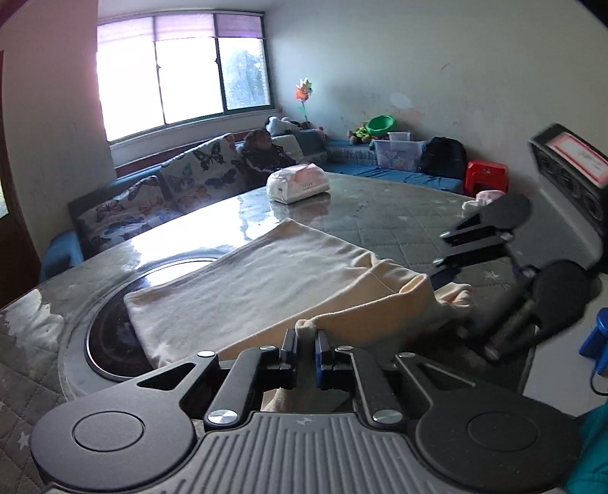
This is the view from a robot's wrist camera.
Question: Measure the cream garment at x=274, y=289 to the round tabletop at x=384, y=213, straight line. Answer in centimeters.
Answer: 27.9cm

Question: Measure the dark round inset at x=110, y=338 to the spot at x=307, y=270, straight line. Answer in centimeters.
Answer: 25.9cm

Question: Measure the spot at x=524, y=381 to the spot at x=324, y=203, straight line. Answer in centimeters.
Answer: 49.1cm

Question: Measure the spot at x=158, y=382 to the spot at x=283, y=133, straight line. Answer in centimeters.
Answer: 267.3cm

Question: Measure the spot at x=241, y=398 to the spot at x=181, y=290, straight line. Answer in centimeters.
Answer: 31.2cm

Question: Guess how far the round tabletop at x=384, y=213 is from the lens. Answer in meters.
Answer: 0.496m

